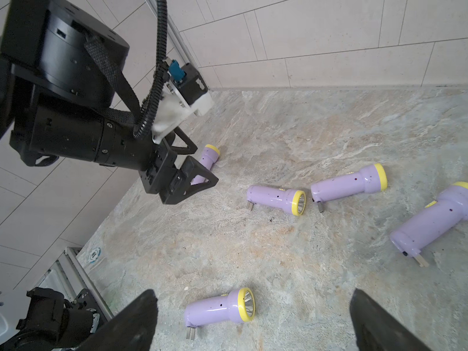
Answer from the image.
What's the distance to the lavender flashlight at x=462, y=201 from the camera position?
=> 268 mm
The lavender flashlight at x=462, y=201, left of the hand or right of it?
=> right
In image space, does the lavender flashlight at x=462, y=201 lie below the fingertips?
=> no
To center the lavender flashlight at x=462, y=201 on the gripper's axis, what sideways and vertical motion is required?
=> right by 288 mm / down by 49 mm
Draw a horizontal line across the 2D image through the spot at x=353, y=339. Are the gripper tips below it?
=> no
